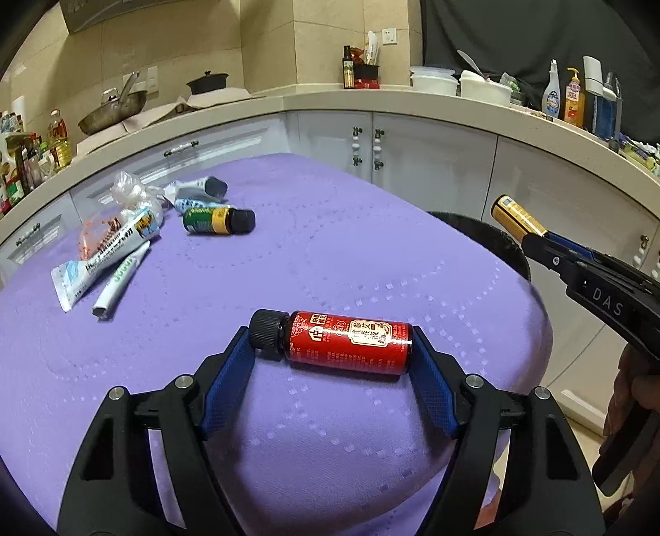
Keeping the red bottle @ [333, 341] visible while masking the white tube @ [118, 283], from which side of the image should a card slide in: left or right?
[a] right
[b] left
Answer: [b]
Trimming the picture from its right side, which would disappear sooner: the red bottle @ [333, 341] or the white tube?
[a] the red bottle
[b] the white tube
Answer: [a]
